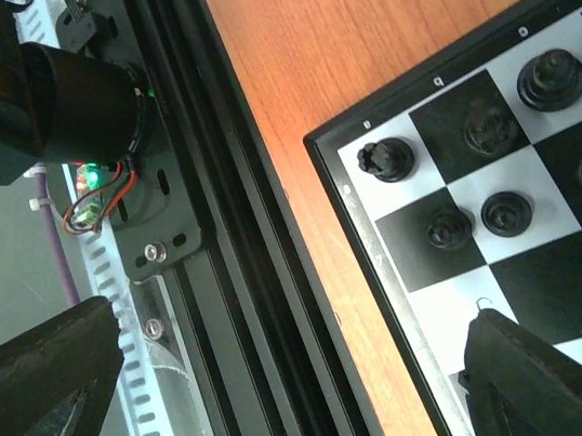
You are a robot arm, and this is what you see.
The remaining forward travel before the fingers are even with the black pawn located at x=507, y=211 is five centimetres.
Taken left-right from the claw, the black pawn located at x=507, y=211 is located seven centimetres to the right.
